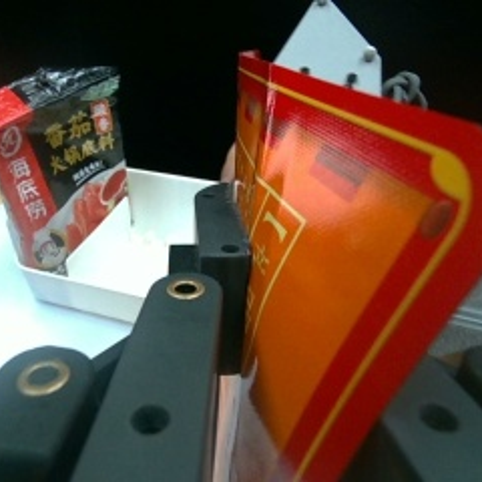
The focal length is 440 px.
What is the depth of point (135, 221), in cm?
50.5
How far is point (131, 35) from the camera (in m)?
0.79
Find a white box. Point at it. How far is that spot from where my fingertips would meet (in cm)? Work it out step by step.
Where the fingertips would meet: at (224, 222), depth ≈ 10.8 cm
White box: at (117, 264), depth ≈ 48.1 cm
Forward = object depth - fingertip depth = 48.1 - 10.8 = 37.3 cm
Right of the fingertips ≈ -10.1 cm
Down from the fingertips ≈ 3.0 cm
Straight-line distance = sqrt(forward^2 + right^2 + down^2) = sqrt(37.3^2 + (-10.1)^2 + 3.0^2) = 38.8 cm
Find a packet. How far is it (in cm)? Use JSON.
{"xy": [43, 123], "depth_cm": 36.6}
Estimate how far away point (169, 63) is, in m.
0.79
